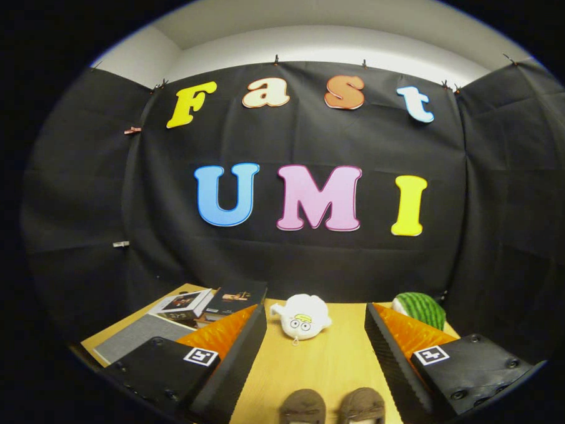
wooden counter pixel - column 321, row 366
farther from camera (pixel column 287, row 376 vs pixel column 404, row 149) - Pixel column 404, row 149.
pixel column 382, row 146 distance from lens - 838mm.
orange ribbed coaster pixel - Can't see any orange ribbed coaster.
